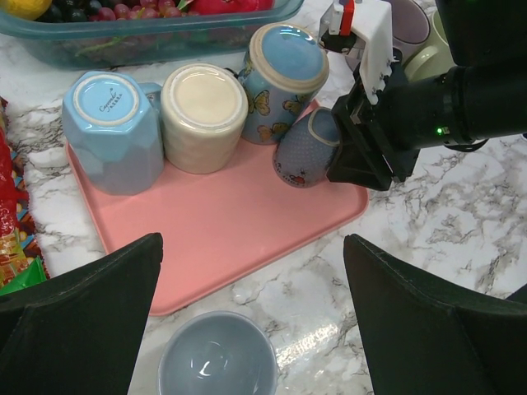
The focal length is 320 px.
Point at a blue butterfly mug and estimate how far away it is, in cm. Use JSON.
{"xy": [286, 66], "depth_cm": 30.5}
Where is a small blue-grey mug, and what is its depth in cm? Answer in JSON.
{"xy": [305, 154], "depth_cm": 35.7}
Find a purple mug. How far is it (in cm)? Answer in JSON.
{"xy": [410, 24], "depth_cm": 45.2}
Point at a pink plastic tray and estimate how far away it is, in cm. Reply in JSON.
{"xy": [226, 222], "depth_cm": 36.1}
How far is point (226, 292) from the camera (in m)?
0.34
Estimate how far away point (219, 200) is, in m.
0.37
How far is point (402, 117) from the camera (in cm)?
25.7
